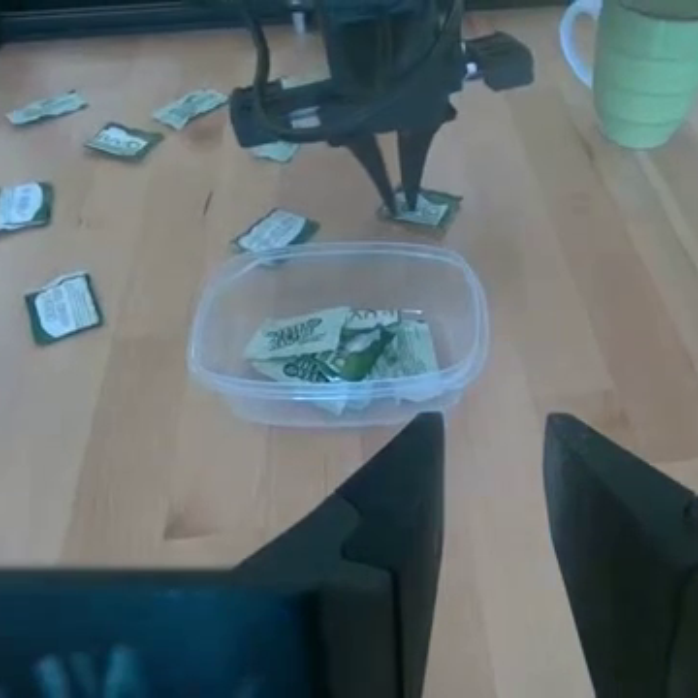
Give me the side offset to the green mug at <658, 68>, measured from the fingertips. A rough figure will do. Reply in plain English.
14 centimetres to the right, approximately.

Would the gripper still be short of the green mug at <658, 68> after advancing 70 centimetres in the direction it points? Reply YES or NO.
NO

